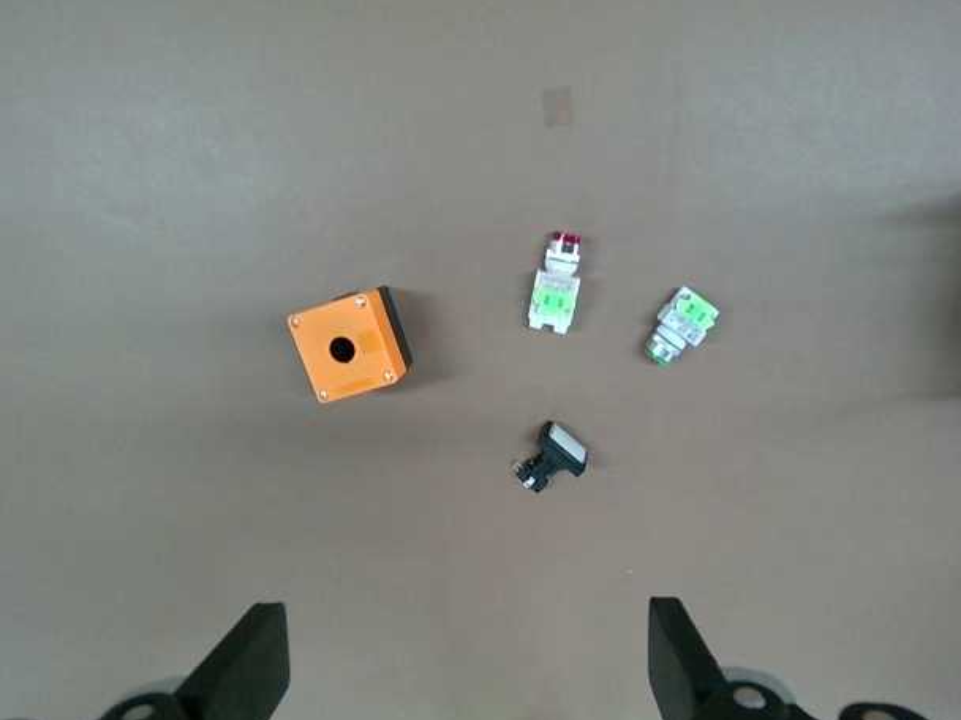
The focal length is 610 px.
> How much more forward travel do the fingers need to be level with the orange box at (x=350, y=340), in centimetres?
33.9 centimetres
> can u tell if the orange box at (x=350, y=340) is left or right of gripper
Left
